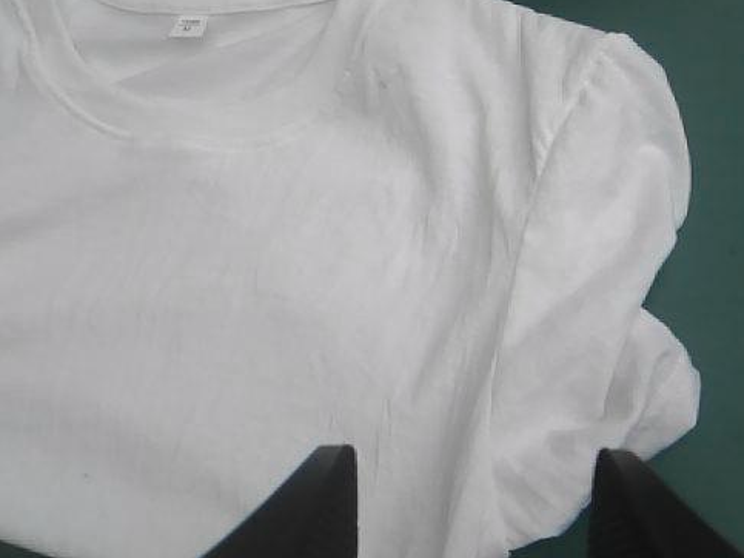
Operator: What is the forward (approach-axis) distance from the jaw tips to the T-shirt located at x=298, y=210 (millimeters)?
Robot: around 230 mm
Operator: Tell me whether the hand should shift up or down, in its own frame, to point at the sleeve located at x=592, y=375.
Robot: down
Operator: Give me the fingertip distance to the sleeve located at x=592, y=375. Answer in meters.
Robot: around 0.184 m
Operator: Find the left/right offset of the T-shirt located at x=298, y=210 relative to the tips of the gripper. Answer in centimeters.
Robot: 7.7 cm left
